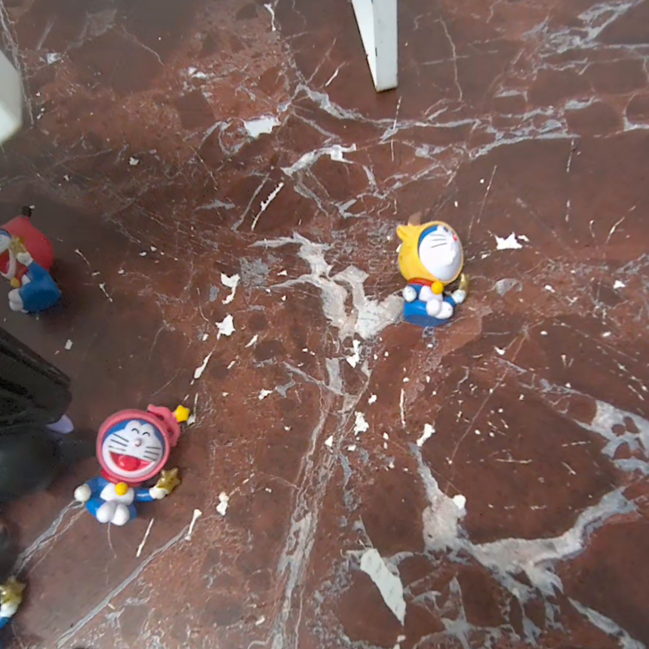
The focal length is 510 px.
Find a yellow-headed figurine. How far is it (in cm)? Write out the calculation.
Pixel: (430, 251)
Edge pixels: (428, 222), (437, 325)
Span in pixels = √((437 − 428)² + (325 − 222)²) = 103 px
Real span ≈ 4.3 cm
Depth = focal length × real span / span in pixels = 510 × 4.3 / 103 = 21.3 cm
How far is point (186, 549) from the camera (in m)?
0.215
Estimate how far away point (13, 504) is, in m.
0.234
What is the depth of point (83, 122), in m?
0.324
